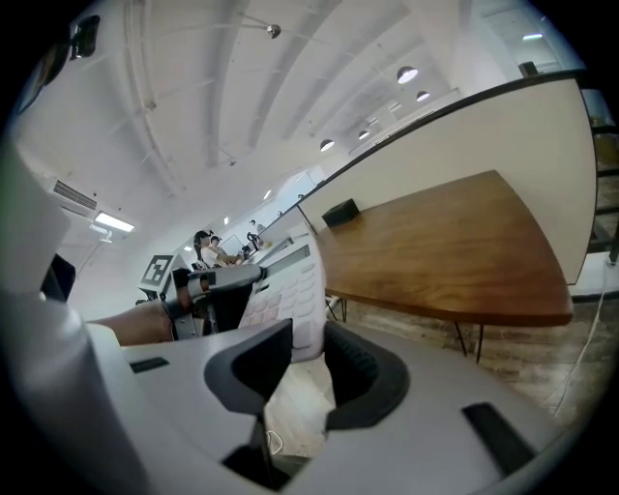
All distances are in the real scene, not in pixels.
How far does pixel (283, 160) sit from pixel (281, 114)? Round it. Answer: roughly 1.6 metres
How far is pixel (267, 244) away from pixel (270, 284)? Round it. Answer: Approximately 2.1 metres.
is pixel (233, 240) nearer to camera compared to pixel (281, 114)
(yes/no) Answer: no
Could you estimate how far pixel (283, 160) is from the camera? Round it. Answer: It's 4.6 metres away.
